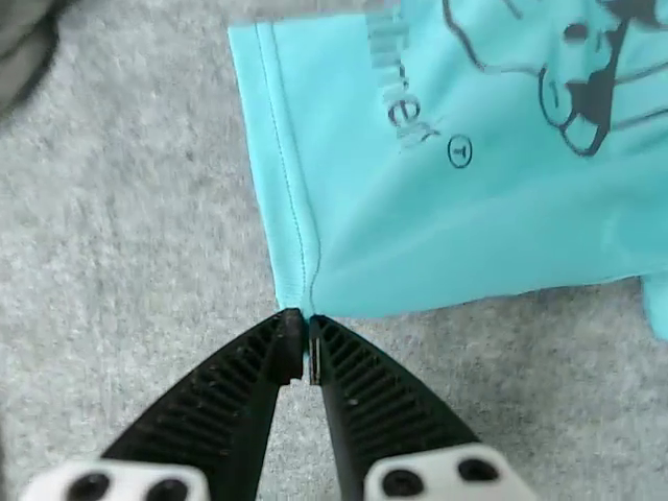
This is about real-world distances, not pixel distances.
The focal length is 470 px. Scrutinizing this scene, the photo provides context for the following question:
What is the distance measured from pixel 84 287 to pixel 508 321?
216 millimetres

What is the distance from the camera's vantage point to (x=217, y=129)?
222 mm

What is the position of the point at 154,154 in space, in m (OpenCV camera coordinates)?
(-0.078, -0.043, 0.224)

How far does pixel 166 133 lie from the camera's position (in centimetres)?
22.2

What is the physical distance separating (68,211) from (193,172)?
6.4 centimetres

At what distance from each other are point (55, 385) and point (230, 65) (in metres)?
0.19

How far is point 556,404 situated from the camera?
256 mm

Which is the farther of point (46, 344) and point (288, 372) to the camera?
point (46, 344)

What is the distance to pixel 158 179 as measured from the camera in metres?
0.23

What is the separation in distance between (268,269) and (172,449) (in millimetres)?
158

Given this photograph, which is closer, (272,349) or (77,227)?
(272,349)

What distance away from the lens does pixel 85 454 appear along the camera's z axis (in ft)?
0.86

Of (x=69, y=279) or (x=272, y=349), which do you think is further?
(x=69, y=279)

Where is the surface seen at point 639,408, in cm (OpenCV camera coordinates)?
(17.2, 8.8, 25.7)

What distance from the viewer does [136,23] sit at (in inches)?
8.34

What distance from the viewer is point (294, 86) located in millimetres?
202

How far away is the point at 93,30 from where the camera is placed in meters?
0.21
